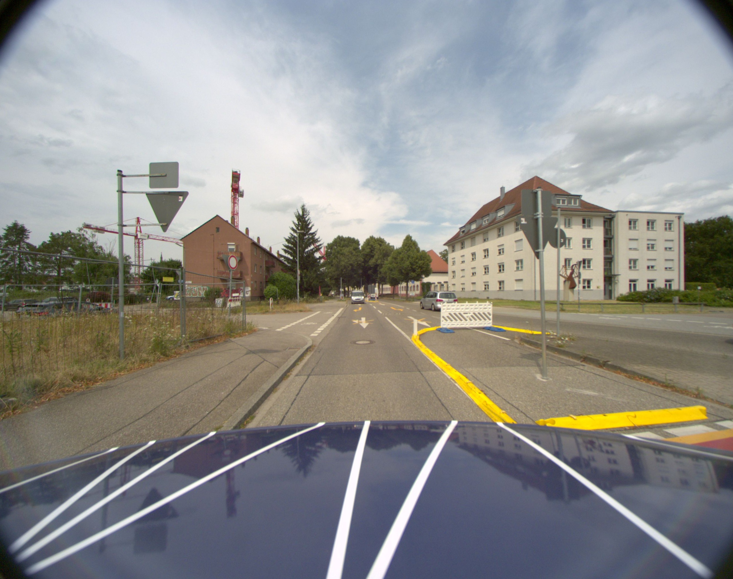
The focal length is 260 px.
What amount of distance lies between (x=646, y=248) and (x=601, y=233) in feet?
24.8

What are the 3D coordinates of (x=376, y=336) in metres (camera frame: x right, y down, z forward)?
(0.34, 1.67, 9.78)

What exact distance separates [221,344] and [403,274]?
38248 mm

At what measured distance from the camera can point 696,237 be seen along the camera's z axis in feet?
183

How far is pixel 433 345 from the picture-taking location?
26.2 ft

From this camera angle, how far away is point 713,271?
174 feet

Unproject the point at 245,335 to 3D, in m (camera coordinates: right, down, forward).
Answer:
(-4.36, 1.53, 9.17)

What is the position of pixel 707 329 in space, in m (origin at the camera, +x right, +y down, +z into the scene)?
(14.29, 1.55, 10.85)

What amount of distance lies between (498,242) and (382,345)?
125 feet

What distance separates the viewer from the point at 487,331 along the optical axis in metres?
10.1

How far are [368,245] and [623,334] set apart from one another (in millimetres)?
64693

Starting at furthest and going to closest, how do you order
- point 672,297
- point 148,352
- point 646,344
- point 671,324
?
point 672,297, point 671,324, point 646,344, point 148,352

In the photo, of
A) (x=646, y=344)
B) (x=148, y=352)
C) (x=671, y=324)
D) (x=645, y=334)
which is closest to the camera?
(x=148, y=352)

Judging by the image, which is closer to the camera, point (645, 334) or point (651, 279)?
point (645, 334)

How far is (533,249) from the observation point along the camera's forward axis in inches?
169

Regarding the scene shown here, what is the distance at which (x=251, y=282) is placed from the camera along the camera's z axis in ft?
127

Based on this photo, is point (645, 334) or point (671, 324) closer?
point (645, 334)

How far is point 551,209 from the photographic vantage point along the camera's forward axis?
436 cm

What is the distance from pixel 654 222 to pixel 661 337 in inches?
1623

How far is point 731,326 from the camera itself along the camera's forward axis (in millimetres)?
11402

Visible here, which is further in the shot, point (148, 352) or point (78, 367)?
point (148, 352)

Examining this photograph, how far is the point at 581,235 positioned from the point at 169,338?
4365 centimetres

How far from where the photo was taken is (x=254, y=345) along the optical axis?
7741mm
